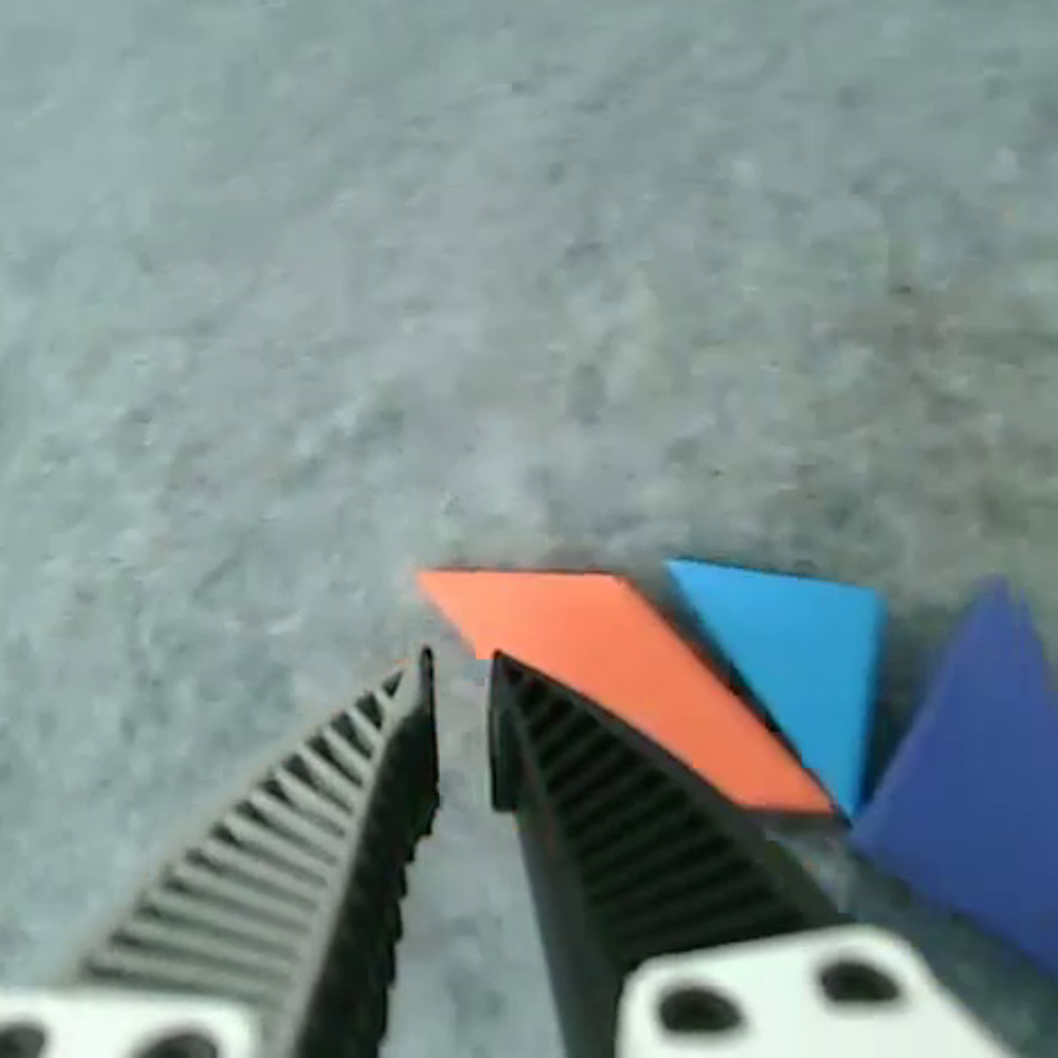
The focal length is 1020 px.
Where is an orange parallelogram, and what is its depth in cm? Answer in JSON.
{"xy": [619, 673], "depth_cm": 15.7}
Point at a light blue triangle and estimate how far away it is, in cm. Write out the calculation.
Position in the image: (796, 649)
Opposite edges: (753, 693), (880, 598)
Size in pixels = sqrt((880 - 753)**2 + (693 - 598)**2) = 159 px
True size ~ 2.4 cm
Depth = focal length * true size / size in pixels = 1020 * 2.4 / 159 = 15.4 cm
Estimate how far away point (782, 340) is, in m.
0.178
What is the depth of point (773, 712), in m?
0.152
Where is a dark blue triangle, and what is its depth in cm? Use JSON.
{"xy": [1002, 807], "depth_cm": 14.2}
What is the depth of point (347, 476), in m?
0.183
